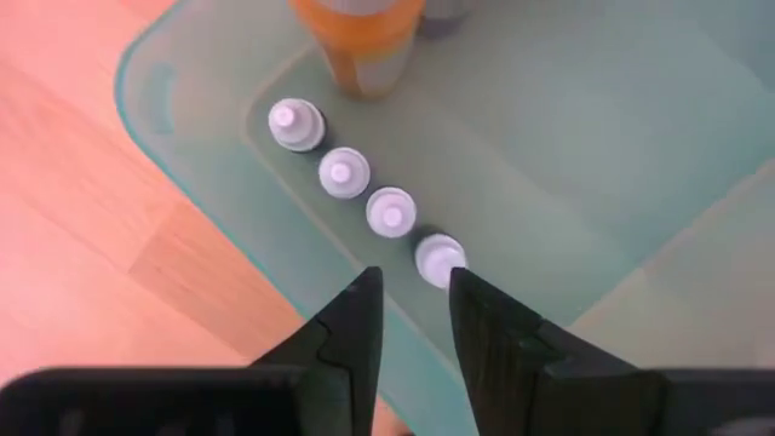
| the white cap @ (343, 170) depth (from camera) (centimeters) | 13.6 |
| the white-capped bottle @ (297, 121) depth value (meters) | 0.139 |
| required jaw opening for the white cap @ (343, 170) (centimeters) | 1.8 |
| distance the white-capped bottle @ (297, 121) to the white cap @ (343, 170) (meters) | 0.024 |
